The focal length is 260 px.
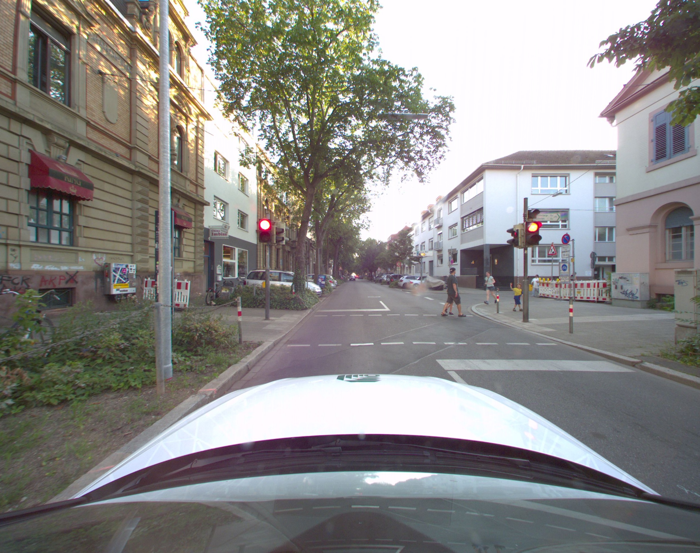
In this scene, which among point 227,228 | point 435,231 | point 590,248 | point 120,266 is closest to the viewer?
point 120,266

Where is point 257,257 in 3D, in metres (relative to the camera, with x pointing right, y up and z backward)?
(-8.49, 1.53, -22.80)

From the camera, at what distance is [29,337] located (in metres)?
3.06

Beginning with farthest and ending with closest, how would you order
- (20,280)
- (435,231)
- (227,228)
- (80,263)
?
1. (435,231)
2. (227,228)
3. (80,263)
4. (20,280)

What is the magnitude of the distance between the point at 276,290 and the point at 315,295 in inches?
84.9

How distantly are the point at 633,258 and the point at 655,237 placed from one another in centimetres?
102

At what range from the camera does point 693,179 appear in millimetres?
8981

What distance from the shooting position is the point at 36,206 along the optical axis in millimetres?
6954

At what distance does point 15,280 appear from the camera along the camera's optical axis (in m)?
6.32

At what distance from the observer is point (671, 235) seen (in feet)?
36.1

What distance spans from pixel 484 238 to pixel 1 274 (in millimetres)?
26131

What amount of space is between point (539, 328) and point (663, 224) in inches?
321

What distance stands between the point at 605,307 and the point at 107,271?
18181 mm

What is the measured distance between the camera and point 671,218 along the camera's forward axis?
10.0m

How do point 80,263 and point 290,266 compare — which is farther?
point 290,266

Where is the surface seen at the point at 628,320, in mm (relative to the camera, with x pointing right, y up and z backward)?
(8119, -1350, -7782)

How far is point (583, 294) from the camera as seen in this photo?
13638mm

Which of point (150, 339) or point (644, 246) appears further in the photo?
point (644, 246)

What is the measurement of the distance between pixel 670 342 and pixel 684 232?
7.95 meters

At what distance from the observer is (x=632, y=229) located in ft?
35.9

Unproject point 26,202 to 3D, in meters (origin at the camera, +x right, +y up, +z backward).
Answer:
(-8.22, 1.80, -6.56)

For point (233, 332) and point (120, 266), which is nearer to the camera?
point (233, 332)

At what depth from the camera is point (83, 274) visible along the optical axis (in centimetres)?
793
